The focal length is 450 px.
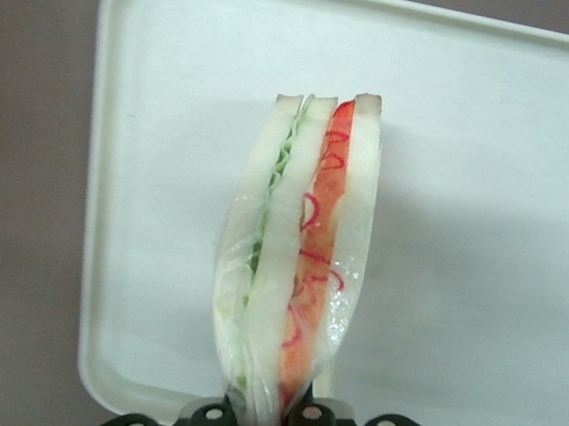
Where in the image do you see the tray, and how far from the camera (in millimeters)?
(517, 182), 233 millimeters

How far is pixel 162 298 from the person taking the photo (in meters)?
0.276

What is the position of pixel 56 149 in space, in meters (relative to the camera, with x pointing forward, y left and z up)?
(0.264, 0.129, 0.036)

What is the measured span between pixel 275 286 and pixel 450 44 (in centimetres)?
16.2

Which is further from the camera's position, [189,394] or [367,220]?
[189,394]

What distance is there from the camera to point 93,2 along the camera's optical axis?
244 mm

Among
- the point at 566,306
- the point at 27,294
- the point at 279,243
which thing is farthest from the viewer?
the point at 27,294

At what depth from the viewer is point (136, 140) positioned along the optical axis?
25.6cm

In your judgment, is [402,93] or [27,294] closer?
[402,93]

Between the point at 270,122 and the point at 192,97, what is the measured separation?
0.252ft

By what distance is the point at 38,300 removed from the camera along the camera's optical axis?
289 mm

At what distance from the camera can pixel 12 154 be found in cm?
26.8

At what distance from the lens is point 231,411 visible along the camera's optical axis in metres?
0.119

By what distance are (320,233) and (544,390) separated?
21.0 centimetres

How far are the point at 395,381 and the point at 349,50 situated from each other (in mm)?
194

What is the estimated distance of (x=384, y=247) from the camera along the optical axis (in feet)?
0.819

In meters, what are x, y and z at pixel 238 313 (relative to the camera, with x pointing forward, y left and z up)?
(0.135, 0.014, -0.030)

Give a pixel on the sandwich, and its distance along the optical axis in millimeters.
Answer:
(300, 252), 143 millimeters

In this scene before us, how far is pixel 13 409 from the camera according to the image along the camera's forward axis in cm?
31.1
